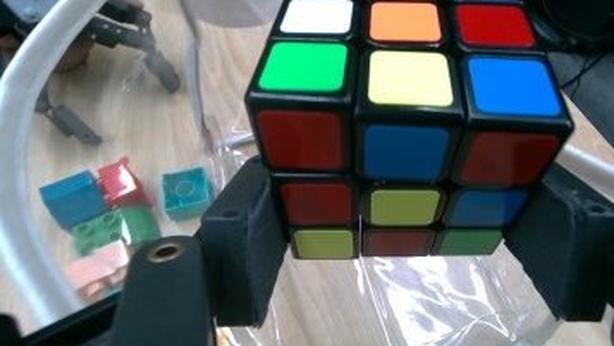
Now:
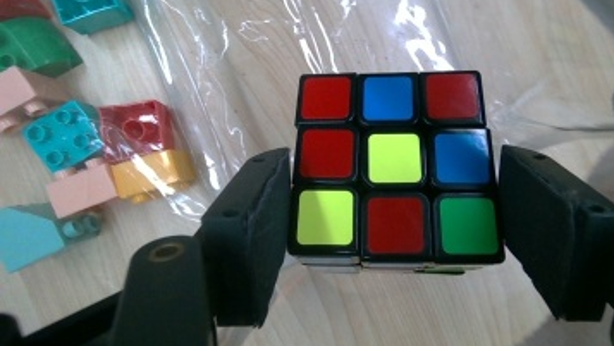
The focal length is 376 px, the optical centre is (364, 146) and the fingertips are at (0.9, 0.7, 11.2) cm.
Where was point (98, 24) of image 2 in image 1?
[187, 213]
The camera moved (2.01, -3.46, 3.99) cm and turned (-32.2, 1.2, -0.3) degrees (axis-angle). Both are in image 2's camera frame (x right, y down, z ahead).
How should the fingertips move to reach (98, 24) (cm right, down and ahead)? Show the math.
Same point in image 1: (187, 213)
Lens distortion: small
Without the rotation = (187, 213) rotated by (32.2, -1.2, 0.3) degrees = (166, -8)
Shift in x = 166 − 98 = 68 px
Pixels from centre = 166 − 364 = -198 px
Depth = (focal length × move right − pixels from centre × move ahead) ÷ shift = (376 × 2.01 − (-198) × 3.99) ÷ 68 = (755.76 − (-790.02)) ÷ 68 = 1545.78 ÷ 68 = 22.7 cm
Right of the camera ≈ -16.2 cm
Down from the camera ≈ -7.5 cm
Offset = (right, down, depth) − fingertips = (-16.2, -7.5, 22.7) − (0.9, 0.7, 11.2) = (-17.1, -8.2, 11.5) cm
Between the fingers? no
